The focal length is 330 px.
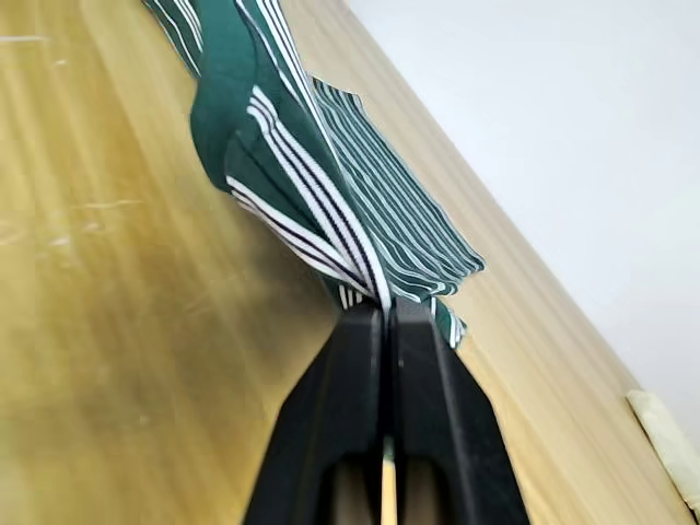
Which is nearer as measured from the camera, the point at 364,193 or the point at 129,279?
the point at 129,279

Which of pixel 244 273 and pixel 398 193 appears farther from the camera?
pixel 398 193

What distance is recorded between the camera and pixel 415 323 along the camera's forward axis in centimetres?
7.5

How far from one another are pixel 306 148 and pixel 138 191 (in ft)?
0.33

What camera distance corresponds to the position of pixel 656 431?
49.3 centimetres

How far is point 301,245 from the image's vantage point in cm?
10.1

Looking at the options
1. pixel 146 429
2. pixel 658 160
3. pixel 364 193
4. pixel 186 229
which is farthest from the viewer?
pixel 658 160

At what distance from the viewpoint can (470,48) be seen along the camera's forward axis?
0.60 meters

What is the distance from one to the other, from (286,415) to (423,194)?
0.38 meters

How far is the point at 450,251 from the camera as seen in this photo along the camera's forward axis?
366mm

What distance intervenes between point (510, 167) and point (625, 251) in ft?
0.81

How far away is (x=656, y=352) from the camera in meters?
0.60

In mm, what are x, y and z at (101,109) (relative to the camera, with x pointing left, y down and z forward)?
(129, -86, 165)

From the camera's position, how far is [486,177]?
25.67 inches

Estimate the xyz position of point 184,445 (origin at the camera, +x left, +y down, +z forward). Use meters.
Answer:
(0.060, 0.056, 0.114)

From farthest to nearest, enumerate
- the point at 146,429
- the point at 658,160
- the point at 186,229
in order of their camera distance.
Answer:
1. the point at 658,160
2. the point at 186,229
3. the point at 146,429

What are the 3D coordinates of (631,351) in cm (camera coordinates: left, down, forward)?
(-51.1, 13.2, 61.9)

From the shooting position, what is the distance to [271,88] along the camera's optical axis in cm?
11.3

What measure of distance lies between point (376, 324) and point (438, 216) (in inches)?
13.62

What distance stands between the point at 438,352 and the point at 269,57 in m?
0.11

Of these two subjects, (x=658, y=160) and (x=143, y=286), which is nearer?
(x=143, y=286)

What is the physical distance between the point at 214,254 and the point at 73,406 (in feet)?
0.26

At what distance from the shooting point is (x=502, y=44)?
1.875ft
